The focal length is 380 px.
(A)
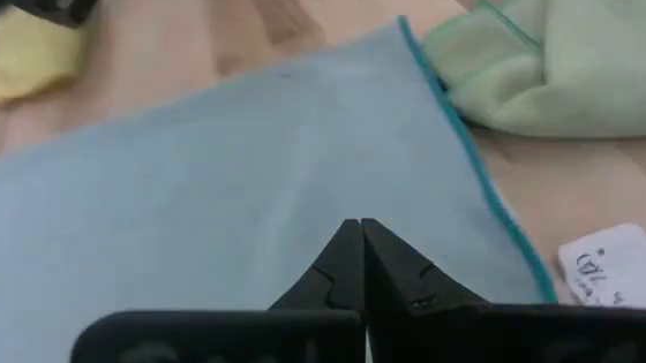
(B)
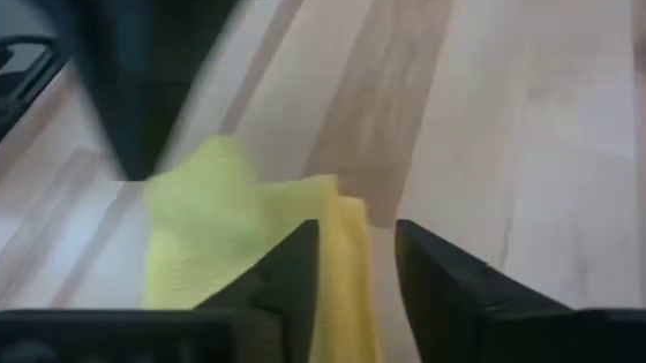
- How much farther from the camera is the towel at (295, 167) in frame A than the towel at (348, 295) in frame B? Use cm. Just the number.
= 6.9
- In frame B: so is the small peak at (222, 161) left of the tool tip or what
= Yes.
